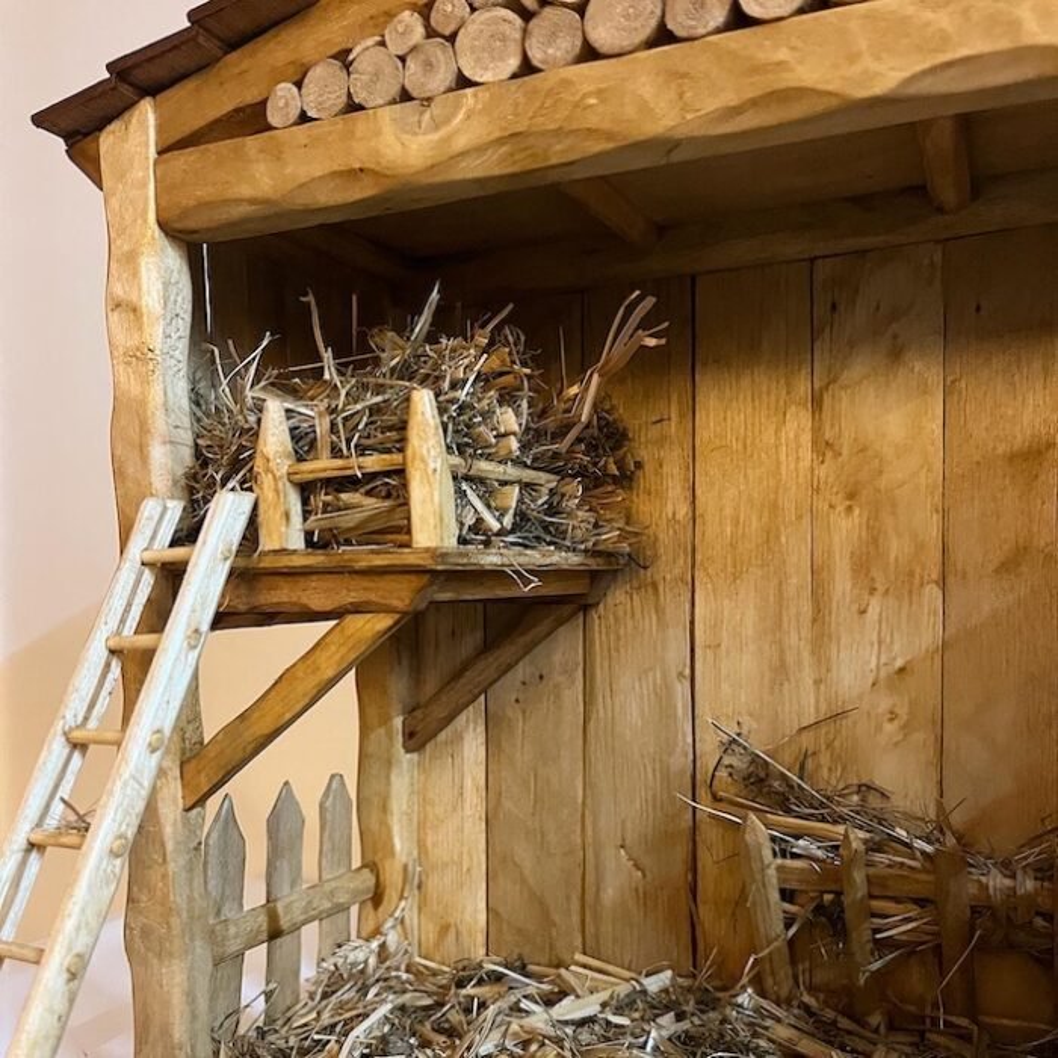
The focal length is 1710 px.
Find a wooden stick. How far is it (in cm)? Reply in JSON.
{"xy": [284, 703], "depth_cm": 54.1}
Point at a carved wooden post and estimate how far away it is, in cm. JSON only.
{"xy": [138, 478], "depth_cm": 56.2}
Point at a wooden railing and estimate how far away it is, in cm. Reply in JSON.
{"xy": [280, 900], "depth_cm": 61.0}
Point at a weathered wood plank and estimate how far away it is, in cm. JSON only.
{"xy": [748, 549], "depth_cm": 61.7}
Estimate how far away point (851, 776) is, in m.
0.60
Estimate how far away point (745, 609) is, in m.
0.62
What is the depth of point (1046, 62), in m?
0.44
